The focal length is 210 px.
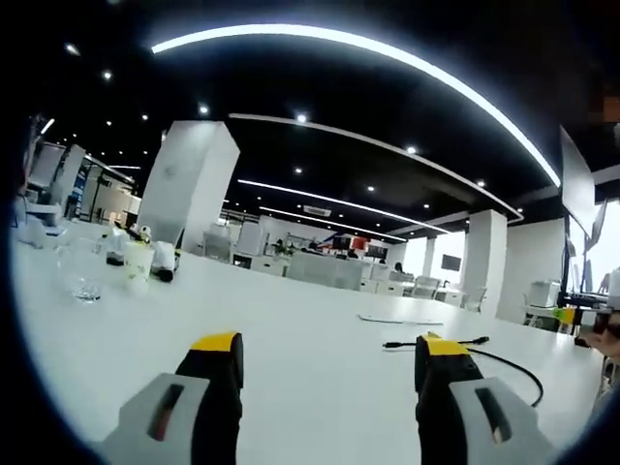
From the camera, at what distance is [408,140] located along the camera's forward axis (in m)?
2.801

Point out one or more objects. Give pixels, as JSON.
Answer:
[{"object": "cup", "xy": [139, 265]}, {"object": "glass", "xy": [85, 281]}]

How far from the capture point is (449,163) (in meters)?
2.952

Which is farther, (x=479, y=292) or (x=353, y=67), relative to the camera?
(x=479, y=292)

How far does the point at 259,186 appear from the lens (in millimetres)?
5324

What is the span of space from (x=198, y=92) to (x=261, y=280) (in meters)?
3.295

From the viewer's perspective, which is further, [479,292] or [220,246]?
[479,292]

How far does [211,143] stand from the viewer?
2356mm

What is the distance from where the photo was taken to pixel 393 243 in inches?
234.19

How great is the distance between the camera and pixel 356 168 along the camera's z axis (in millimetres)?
3988

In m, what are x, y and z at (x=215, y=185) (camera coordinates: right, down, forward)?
(-1.749, -0.840, 2.868)

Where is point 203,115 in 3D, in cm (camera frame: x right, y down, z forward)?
(-201.6, -203.9, 251.4)

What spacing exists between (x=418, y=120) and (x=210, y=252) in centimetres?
331.9

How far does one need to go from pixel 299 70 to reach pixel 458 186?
363.1cm

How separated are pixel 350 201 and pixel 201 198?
3.737 m

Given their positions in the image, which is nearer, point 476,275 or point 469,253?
point 476,275

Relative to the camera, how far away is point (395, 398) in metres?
0.165

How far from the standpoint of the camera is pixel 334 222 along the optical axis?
18.391 ft
